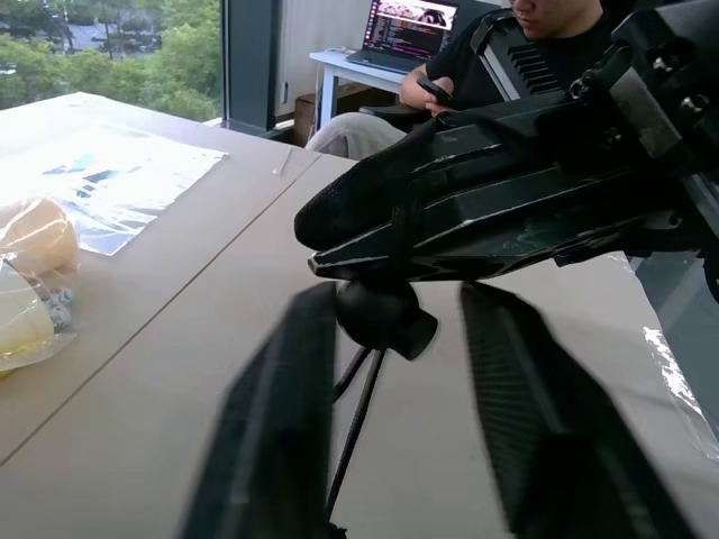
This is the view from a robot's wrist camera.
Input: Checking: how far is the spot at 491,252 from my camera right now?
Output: Close to 8.6 cm.
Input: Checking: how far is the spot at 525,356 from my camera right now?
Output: Close to 7.0 cm.
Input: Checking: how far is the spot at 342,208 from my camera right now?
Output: Close to 9.2 cm.
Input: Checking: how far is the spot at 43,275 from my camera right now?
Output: Close to 25.9 cm.
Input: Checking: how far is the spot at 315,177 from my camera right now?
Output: Close to 51.0 cm.
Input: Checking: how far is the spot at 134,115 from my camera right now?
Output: Close to 57.0 cm.
